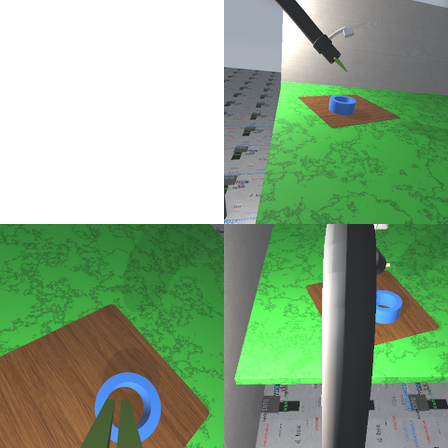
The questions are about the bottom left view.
Quick one: is the roll of tape leftward of the tool tip? (Y/N)
Answer: N.
fingertips to the roll of tape, forward component along the approach axis only in inches? A rough figure will do.
Answer: 4 inches.
